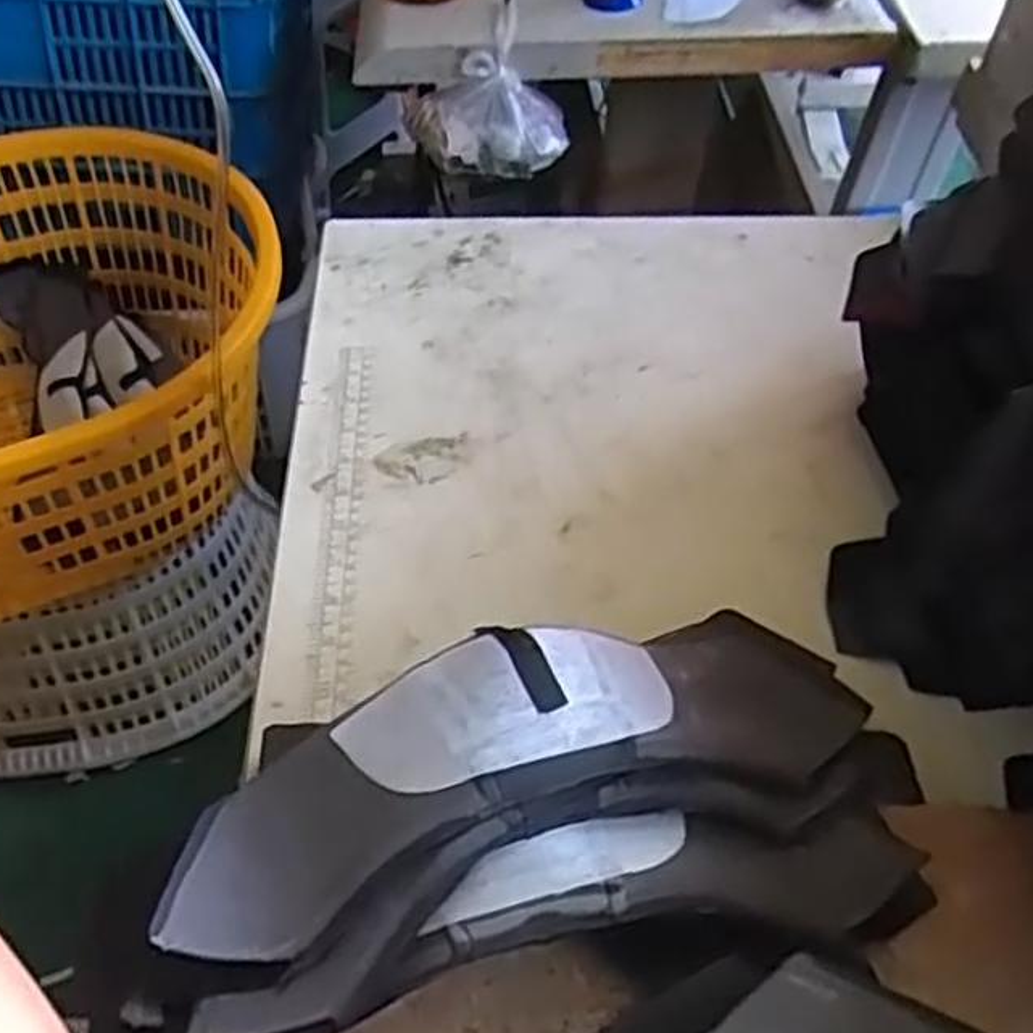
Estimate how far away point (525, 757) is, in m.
0.382
